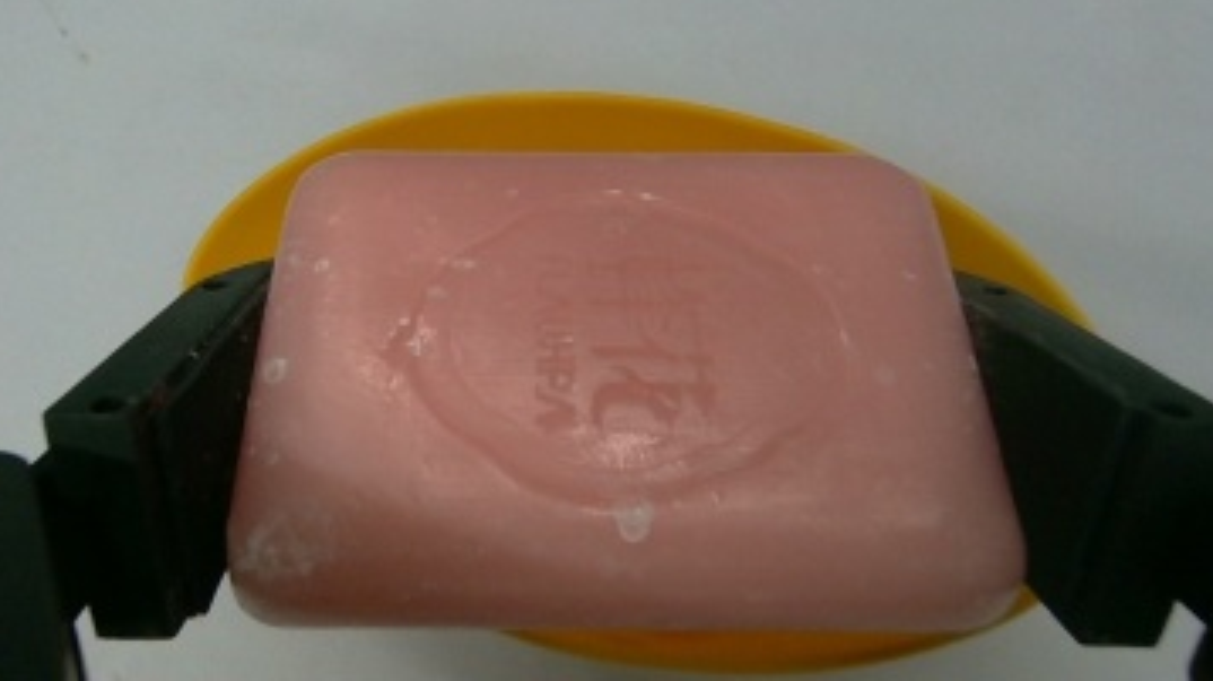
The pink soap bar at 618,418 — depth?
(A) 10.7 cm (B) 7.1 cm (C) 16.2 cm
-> B
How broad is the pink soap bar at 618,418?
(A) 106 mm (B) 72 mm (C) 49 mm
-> C
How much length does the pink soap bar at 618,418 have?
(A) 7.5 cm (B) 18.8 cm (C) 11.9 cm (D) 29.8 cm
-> A
